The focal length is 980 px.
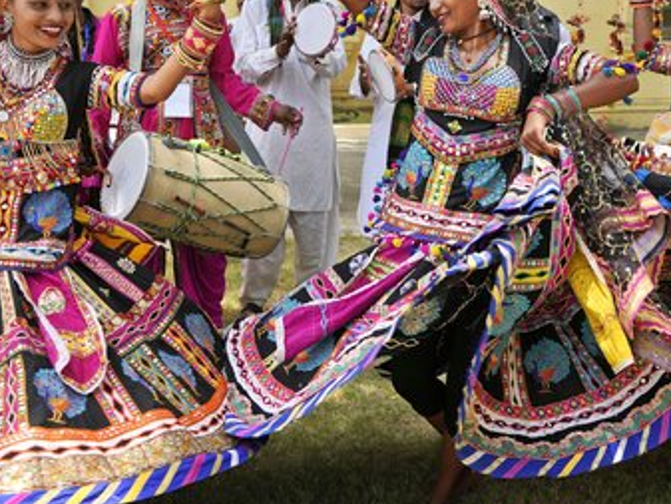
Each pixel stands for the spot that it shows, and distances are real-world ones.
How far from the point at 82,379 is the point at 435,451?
67.7 inches

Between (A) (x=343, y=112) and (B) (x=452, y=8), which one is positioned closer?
(B) (x=452, y=8)

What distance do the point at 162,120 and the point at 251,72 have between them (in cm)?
83

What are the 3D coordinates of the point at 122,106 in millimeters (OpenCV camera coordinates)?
(-682, -466, 3141)

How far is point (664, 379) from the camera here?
331 centimetres

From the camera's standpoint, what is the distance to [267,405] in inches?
118

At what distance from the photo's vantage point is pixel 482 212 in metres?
3.27

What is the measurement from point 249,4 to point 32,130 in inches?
92.4

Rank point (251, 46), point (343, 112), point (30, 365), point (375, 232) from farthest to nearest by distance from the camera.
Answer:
point (343, 112), point (251, 46), point (375, 232), point (30, 365)

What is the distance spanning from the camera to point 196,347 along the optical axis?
3.21m

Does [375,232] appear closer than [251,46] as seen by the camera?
Yes

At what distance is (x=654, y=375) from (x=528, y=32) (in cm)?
123

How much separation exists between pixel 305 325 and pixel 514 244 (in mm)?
704

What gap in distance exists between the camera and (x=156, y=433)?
9.19 ft

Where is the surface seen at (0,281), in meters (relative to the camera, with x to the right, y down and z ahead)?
(-1.03, 0.09, 3.03)

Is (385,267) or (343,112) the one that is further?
(343,112)

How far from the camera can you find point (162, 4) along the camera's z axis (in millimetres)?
4362

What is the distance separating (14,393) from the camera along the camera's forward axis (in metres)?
2.77

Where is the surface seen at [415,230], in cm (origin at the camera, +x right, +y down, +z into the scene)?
(27, -7, 330)

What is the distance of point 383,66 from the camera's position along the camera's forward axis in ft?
14.5

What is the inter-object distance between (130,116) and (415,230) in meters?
1.51

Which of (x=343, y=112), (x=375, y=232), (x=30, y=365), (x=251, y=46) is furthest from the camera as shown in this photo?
(x=343, y=112)

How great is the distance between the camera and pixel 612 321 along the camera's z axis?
2995 millimetres
